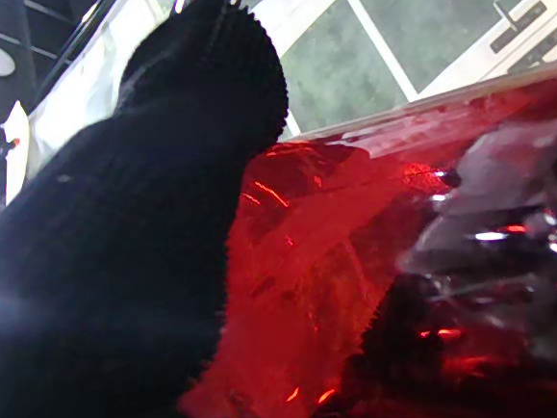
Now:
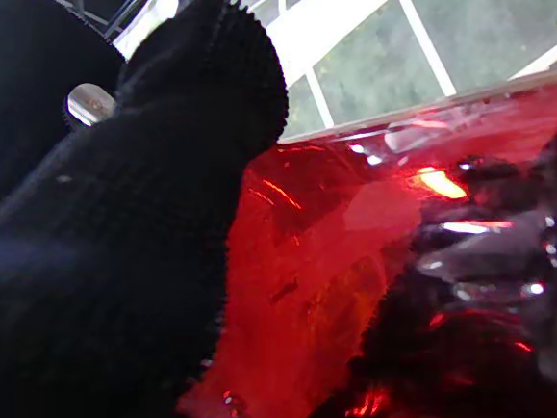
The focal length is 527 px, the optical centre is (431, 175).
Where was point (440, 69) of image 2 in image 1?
[390, 59]
